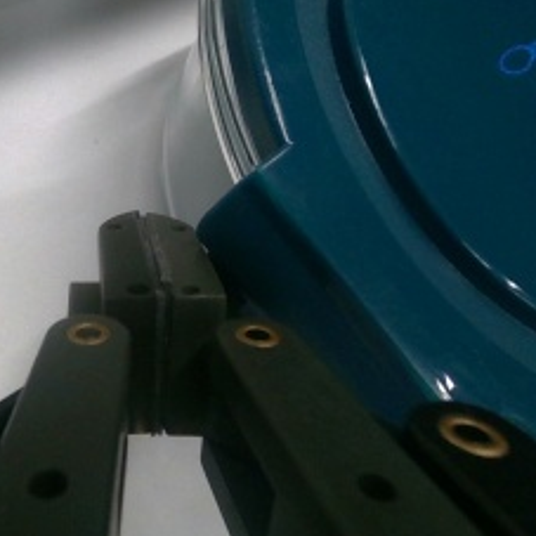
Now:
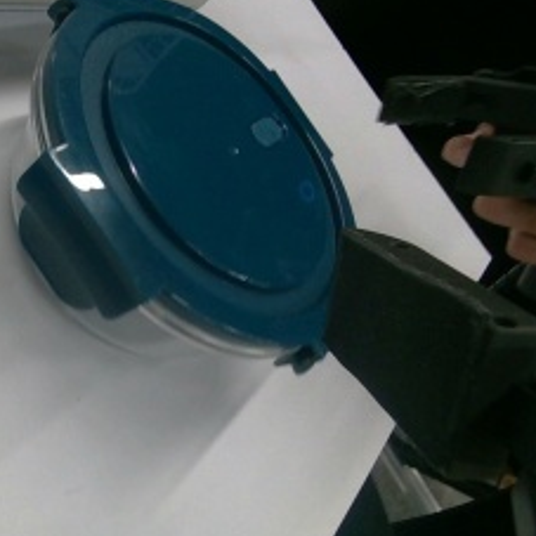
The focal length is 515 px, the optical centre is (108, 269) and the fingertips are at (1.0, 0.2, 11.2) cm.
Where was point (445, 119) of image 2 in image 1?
out of view
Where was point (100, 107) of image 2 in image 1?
[329, 35]
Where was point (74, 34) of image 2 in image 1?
out of view
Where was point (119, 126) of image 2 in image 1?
[366, 65]
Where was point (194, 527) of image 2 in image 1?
out of view
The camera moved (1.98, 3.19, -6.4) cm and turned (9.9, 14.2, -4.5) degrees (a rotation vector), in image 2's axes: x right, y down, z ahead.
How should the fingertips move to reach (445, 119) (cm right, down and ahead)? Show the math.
In image 1: out of view, so can't triangulate
Depth ≈ 27.1 cm
Right of the camera ≈ 17.9 cm
Down from the camera ≈ -8.0 cm
Offset = (right, down, depth) - fingertips = (17.9, -8.0, 27.1) - (1.0, 0.2, 11.2) = (16.9, -8.2, 15.9) cm
Between the fingers? no
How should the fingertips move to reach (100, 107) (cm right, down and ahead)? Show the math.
In image 1: (329, 35)
Lens distortion: small
Without the rotation = (329, 35) rotated by (-9.9, -14.2, 4.5) degrees = (194, 159)
Parallax in x = 194 - 100 = 94 px
Pixels from centre = 194 - 108 = 86 px
Depth = (focal length * move right - pixels from centre * move ahead) / parallax = (515 * 1.98 - 86 * (-6.4)) / 94 = (1019.7 - (-550.4)) / 94 = 1570.1 / 94 = 16.7 cm
Right of the camera = (x - centre x) * depth / focal length = (100 - 108) * 16.7 / 515 = -0.3 cm
Down from the camera = (y - centre y) * depth / focal length = (107 - 269) * 16.7 / 515 = -5.3 cm
Offset = (right, down, depth) - fingertips = (-0.3, -5.3, 16.7) - (1.0, 0.2, 11.2) = (-1.3, -5.5, 5.5) cm
Between the fingers? no
